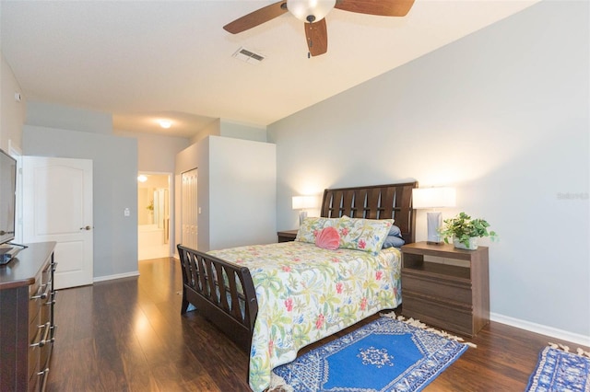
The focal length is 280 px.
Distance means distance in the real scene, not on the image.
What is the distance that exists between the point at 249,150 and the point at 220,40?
261 centimetres

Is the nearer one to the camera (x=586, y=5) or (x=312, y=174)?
(x=586, y=5)

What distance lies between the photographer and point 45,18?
2506 millimetres

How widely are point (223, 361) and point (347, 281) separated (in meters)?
1.22

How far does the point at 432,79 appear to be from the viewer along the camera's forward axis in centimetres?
324

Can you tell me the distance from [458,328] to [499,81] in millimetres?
2404

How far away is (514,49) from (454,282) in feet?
7.51

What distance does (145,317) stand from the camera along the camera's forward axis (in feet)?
9.79

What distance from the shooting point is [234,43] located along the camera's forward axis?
2973 mm

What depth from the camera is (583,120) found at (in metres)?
2.29

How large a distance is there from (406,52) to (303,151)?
232 cm

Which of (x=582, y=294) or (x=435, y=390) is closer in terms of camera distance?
(x=435, y=390)

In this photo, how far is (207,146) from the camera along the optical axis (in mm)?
4918

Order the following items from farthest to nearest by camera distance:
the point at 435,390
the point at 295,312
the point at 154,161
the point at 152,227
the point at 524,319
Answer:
1. the point at 152,227
2. the point at 154,161
3. the point at 524,319
4. the point at 295,312
5. the point at 435,390

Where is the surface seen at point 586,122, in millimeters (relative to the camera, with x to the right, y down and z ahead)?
(2394, -601, 2271)

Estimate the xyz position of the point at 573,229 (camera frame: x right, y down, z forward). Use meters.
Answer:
(2.34, 0.28, 2.33)

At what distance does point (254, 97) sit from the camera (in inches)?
175

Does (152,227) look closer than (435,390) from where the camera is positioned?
No

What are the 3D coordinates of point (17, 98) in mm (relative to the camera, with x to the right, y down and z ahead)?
(-3713, -1312, 3699)

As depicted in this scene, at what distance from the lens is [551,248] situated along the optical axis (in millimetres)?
2436

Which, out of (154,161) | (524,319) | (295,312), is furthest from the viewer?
(154,161)

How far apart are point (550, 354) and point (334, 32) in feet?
11.0

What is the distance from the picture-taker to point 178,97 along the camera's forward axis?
4344 millimetres
